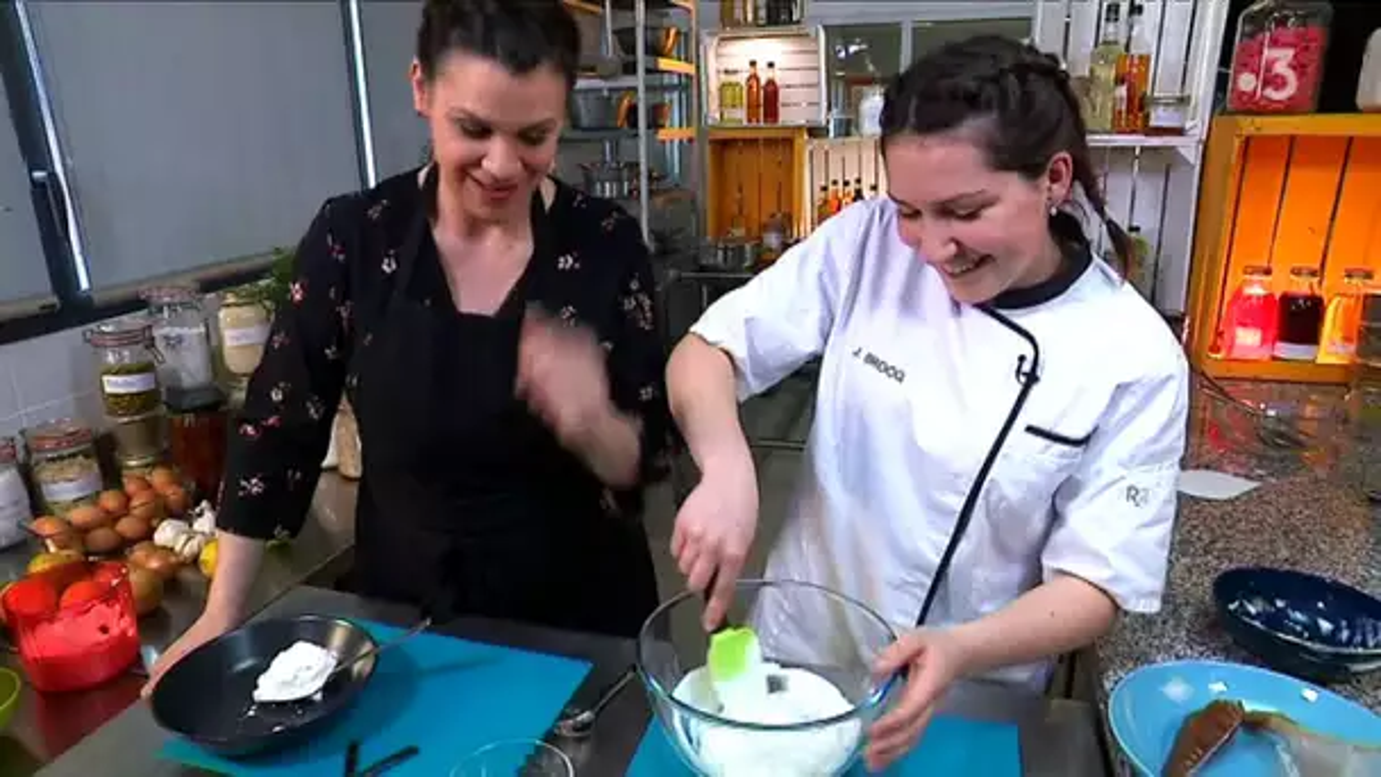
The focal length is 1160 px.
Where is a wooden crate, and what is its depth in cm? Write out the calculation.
Position in the image: (789, 69)
Edge pixels: (705, 57), (823, 80)
Size in the image = sqrt((823 - 705)^2 + (80 - 57)^2) = 120 px
True size ≈ 37.1 cm
Depth = focal length * true size / size in the image = 1160 * 37.1 / 120 = 358.6 cm
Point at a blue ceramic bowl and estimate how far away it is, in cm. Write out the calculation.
Position in the image: (1300, 621)
Edge pixels: (1214, 591), (1379, 648)
Size in the image = sqrt((1379 - 1214)^2 + (648 - 591)^2) = 175 px
True size ≈ 19.8 cm
Depth = focal length * true size / size in the image = 1160 * 19.8 / 175 = 131.2 cm
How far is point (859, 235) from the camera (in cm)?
132.4
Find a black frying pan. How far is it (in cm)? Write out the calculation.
Position in the image: (235, 675)
Edge pixels: (155, 719), (373, 646)
Size in the image = sqrt((373 - 155)^2 + (719 - 646)^2) = 230 px
True size ≈ 23.5 cm
Depth = focal length * true size / size in the image = 1160 * 23.5 / 230 = 118.5 cm
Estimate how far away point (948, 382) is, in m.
1.233
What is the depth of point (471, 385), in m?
1.411
